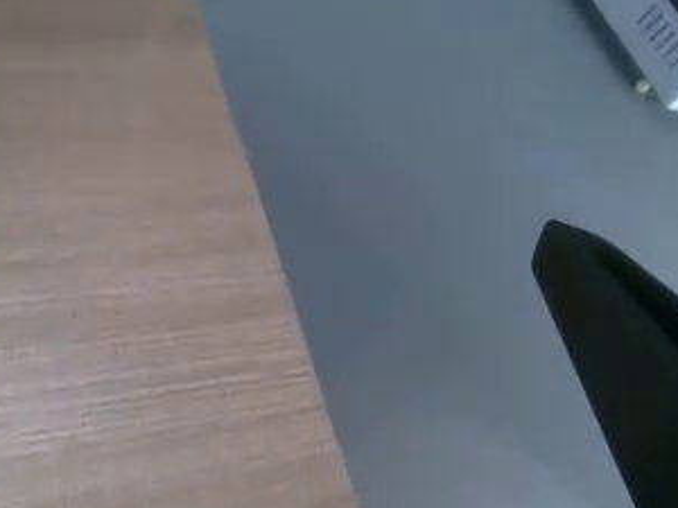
<question>What depth does the camera see the spot at pixel (68, 457) at? Give it in cm. A rough figure will do. Tell me briefly.</question>
<answer>I'd say 29 cm.</answer>
<question>What depth does the camera see the spot at pixel (188, 378) at? Give it in cm. A rough figure will do. Tell me briefly.</question>
<answer>I'd say 33 cm.</answer>
<question>What depth does the camera see the spot at pixel (73, 403) at? Give it in cm. A rough figure will do. Tell me briefly.</question>
<answer>I'd say 30 cm.</answer>
